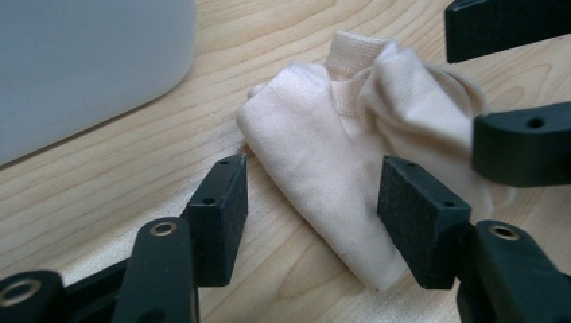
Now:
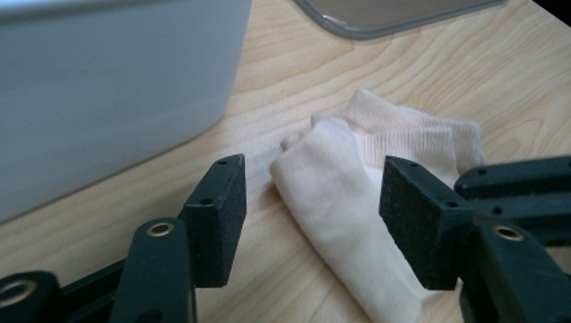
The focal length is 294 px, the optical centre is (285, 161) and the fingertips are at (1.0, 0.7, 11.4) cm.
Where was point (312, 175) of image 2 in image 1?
[281, 122]
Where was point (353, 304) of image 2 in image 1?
[334, 259]
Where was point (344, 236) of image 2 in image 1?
[320, 186]
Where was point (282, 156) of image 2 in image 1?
[247, 105]
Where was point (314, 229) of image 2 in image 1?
[287, 181]
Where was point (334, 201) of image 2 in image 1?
[308, 150]
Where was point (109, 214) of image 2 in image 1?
[65, 179]
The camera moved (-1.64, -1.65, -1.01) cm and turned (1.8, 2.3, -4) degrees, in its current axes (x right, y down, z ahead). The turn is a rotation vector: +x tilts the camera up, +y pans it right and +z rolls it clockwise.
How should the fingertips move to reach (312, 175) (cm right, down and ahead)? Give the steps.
Same point in image 1: (281, 122)
Lens distortion: small
Corrected for the turn = (281, 122) rotated by (-1.8, -2.3, 4) degrees = (272, 131)
Shift in y = 131 - 175 = -44 px
Pixels from centre = 131 - 161 = -30 px
Depth = (focal length * move down - pixels from centre * move ahead) / shift = (294 * (-1.65) - (-30) * (-1.01)) / (-44) = (-485.1 - 30.3) / (-44) = -515.4 / (-44) = 11.7 cm
Right of the camera = (x - centre x) * depth / focal length = (312 - 285) * 11.7 / 294 = 1.1 cm
Down from the camera = (y - centre y) * depth / focal length = (175 - 161) * 11.7 / 294 = 0.6 cm
Offset = (right, down, depth) - fingertips = (1.1, 0.6, 11.7) - (1.0, 0.7, 11.4) = (0.1, -0.1, 0.3) cm
Between the fingers? yes
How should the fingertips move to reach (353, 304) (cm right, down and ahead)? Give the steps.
Same point in image 1: (334, 259)
Lens distortion: small
Corrected for the turn = (334, 259) rotated by (-1.8, -2.3, 4) degrees = (315, 272)
Shift in x = 315 - 353 = -38 px
Pixels from centre = 315 - 285 = 30 px
Depth = (focal length * move right - pixels from centre * move ahead) / shift = (294 * (-1.64) - 30 * (-1.01)) / (-38) = (-482.16 - (-30.3)) / (-38) = -451.86 / (-38) = 11.9 cm
Right of the camera = (x - centre x) * depth / focal length = (353 - 285) * 11.9 / 294 = 2.8 cm
Down from the camera = (y - centre y) * depth / focal length = (304 - 161) * 11.9 / 294 = 5.8 cm
Offset = (right, down, depth) - fingertips = (2.8, 5.8, 11.9) - (1.0, 0.7, 11.4) = (1.8, 5.1, 0.5) cm
Between the fingers? no
